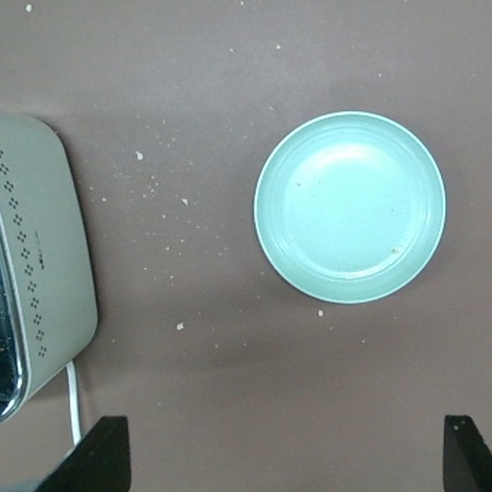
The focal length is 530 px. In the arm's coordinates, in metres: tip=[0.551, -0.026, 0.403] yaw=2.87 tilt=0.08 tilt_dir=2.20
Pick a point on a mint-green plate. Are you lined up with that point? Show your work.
Mint-green plate: pixel (349, 205)
Spot straight below the gripper: (287, 232)
Gap right in the picture ≈ 0.067 m
Gap up in the picture ≈ 0.026 m
Picture right, in the arm's axes = (cos(yaw), sin(yaw)) = (cos(2.87), sin(2.87)) = (-0.963, 0.268)
Picture up, in the arm's axes = (-sin(yaw), cos(yaw)) = (-0.268, -0.963)
Move = gap right · picture right + gap up · picture up = 0.067 · (-0.963, 0.268) + 0.026 · (-0.268, -0.963) = (-0.071, -0.007) m
New position = tip + move = (0.551, -0.026) + (-0.071, -0.007) = (0.480, -0.033) m
Distance to move = √((-0.071)² + (-0.007)²) = 0.071 m
Lined up (within 0.02 m)? 0.071 ≥ 0.02, so no
